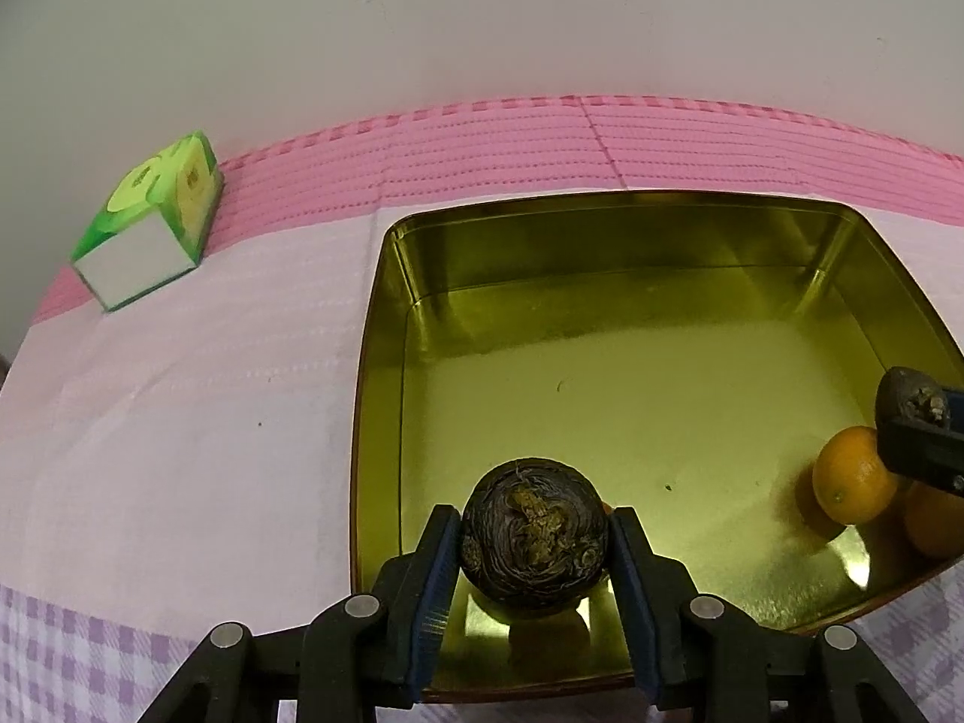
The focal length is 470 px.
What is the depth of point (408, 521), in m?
0.16
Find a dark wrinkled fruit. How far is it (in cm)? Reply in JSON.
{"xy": [535, 525], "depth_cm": 10.3}
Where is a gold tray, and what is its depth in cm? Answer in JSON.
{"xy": [677, 346], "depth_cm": 19.9}
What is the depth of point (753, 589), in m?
0.14
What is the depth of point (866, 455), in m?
0.13
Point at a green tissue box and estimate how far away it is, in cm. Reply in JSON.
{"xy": [146, 237], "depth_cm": 21.6}
